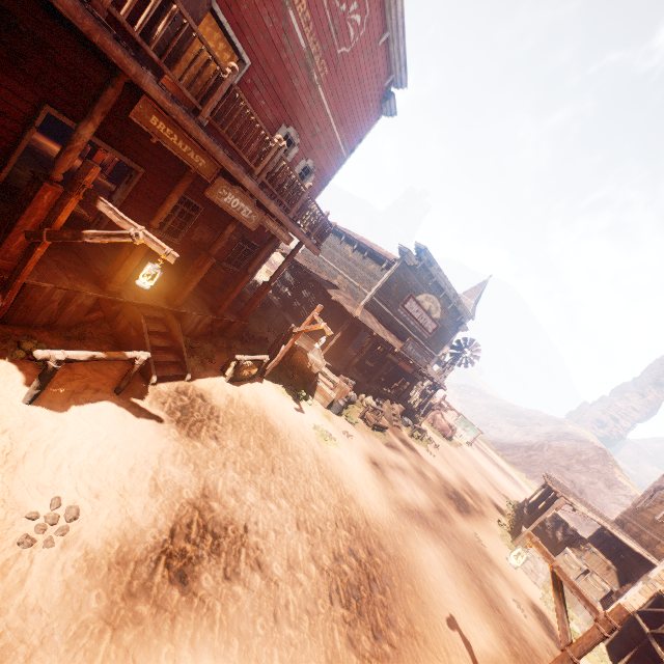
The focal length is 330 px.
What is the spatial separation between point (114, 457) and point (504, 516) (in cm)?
2373

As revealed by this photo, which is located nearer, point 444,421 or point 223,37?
point 223,37

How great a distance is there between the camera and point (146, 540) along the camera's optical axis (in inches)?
179

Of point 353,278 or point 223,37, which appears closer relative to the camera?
point 223,37

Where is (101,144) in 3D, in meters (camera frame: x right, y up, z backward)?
(-5.29, 4.29, -7.61)

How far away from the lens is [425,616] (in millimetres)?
7383

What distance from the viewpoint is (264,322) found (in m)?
18.4

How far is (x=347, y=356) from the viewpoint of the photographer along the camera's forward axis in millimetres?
22781

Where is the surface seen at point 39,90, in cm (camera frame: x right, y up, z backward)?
(-559, 461, -635)

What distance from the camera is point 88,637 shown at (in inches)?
132

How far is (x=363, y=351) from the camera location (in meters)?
17.6

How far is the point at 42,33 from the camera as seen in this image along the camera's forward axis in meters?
5.88

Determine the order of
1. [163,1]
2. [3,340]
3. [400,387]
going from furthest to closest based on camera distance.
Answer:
[400,387]
[163,1]
[3,340]

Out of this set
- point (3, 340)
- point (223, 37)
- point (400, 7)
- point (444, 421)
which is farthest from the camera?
point (444, 421)

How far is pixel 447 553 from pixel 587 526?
5084 centimetres

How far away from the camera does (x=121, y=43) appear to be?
13.6 feet

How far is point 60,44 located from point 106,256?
4251 mm

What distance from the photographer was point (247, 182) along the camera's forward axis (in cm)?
735

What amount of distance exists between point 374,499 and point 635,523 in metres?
19.5

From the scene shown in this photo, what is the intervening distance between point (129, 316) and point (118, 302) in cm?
55

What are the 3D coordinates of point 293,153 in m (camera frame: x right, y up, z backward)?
(-1.47, 6.77, -12.56)

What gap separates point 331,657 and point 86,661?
345cm

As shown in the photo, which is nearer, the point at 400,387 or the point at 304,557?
the point at 304,557
